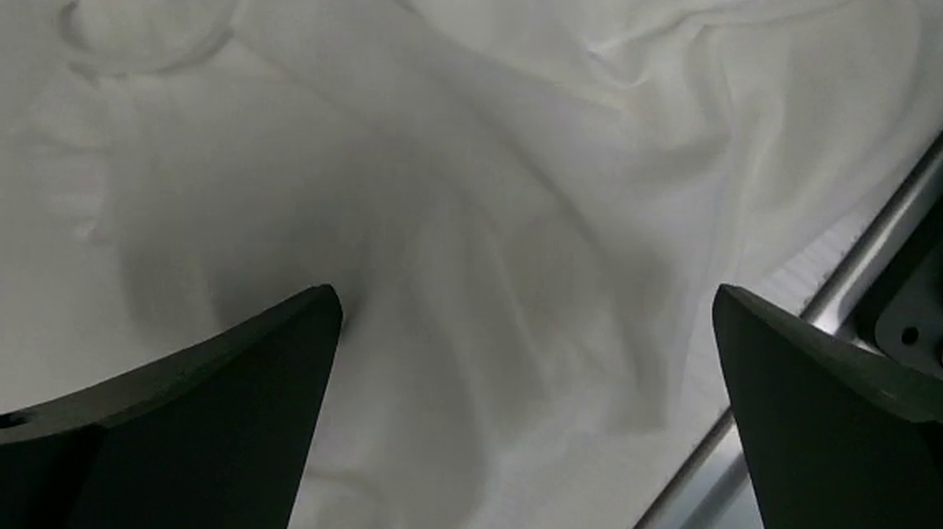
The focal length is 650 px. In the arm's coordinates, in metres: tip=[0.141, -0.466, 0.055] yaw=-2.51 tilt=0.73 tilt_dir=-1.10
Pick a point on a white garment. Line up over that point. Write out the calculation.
White garment: pixel (495, 117)
Where the gripper would land: (508, 266)
Error right in the picture ~ -0.002 m
Error up in the picture ~ 0.041 m
Picture right, in the arm's axes = (cos(yaw), sin(yaw)) = (cos(-2.51), sin(-2.51)) = (-0.807, -0.590)
Picture up, in the arm's axes = (-sin(yaw), cos(yaw)) = (0.590, -0.807)
Move = error right * picture right + error up * picture up = -0.002 * (-0.807, -0.590) + 0.041 * (0.590, -0.807) = (0.026, -0.032) m
Goal = tip + move = (0.141, -0.466) + (0.026, -0.032) = (0.167, -0.498) m
Length of the move = sqrt(0.026**2 + (-0.032)**2) = 0.041 m
Already lined up (within 0.02 m)? 0.041 >= 0.02, so no
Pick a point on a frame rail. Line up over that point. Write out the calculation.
Frame rail: pixel (858, 269)
Where the gripper would land: (508, 266)
Error right in the picture ~ 0.116 m
Error up in the picture ~ -0.007 m
Picture right, in the arm's axes = (cos(yaw), sin(yaw)) = (cos(-2.51), sin(-2.51)) = (-0.807, -0.590)
Picture up, in the arm's axes = (-sin(yaw), cos(yaw)) = (0.590, -0.807)
Move = error right * picture right + error up * picture up = 0.116 * (-0.807, -0.590) + (-0.007) * (0.590, -0.807) = (-0.098, -0.063) m
Goal = tip + move = (0.141, -0.466) + (-0.098, -0.063) = (0.043, -0.529) m
Length of the move = sqrt((-0.098)**2 + (-0.063)**2) = 0.117 m
Already lined up (within 0.02 m)? 0.117 >= 0.02, so no
